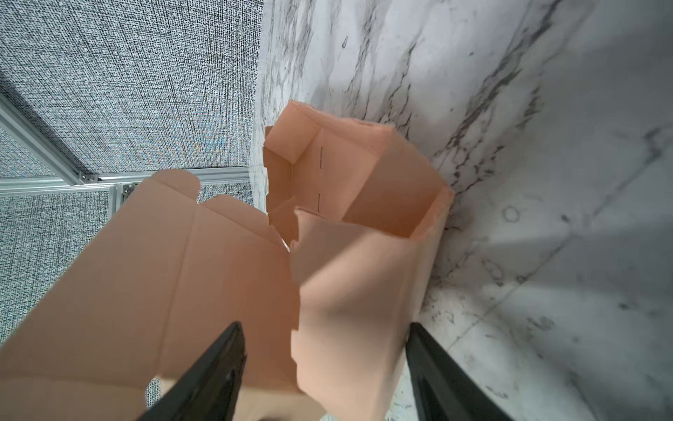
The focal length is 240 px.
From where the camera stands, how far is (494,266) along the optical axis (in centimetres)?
9.3

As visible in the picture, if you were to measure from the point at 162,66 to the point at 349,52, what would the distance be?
506 millimetres

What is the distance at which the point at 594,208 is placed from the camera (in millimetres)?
66

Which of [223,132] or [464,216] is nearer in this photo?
[464,216]

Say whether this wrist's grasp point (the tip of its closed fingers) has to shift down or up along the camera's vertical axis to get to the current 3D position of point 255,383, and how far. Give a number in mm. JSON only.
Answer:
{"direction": "down", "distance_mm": 21}

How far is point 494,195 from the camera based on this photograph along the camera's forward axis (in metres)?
0.09

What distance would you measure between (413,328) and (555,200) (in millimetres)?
61

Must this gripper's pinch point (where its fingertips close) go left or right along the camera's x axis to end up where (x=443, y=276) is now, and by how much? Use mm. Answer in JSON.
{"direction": "right", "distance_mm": 57}

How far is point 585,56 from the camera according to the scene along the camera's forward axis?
0.07 m

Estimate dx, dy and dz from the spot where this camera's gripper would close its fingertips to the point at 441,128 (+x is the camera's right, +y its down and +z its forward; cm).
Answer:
(5.2, -8.3, 1.4)

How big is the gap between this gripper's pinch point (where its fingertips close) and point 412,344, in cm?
3.2

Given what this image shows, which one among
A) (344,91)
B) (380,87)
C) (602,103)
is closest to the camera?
(602,103)

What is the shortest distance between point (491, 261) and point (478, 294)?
0.02m

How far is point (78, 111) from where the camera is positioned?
0.53 metres

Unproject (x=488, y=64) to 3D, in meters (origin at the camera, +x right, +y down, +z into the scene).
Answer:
(0.060, -0.049, 0.088)

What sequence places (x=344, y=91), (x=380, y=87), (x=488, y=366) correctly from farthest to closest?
(x=344, y=91) → (x=380, y=87) → (x=488, y=366)

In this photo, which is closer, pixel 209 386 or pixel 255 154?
pixel 209 386

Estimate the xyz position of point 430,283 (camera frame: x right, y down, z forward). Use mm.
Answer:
(54, 39, 124)

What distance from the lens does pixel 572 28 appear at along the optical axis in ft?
0.22

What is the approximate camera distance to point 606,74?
62 mm

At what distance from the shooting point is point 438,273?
0.12m

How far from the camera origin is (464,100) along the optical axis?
98mm

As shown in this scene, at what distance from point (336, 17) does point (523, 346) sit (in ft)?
0.73

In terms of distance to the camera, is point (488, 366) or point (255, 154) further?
point (255, 154)

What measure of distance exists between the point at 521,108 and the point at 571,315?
0.209ft

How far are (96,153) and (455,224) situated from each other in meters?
0.88

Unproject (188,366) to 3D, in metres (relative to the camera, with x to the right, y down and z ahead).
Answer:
(-0.053, 0.057, 0.089)
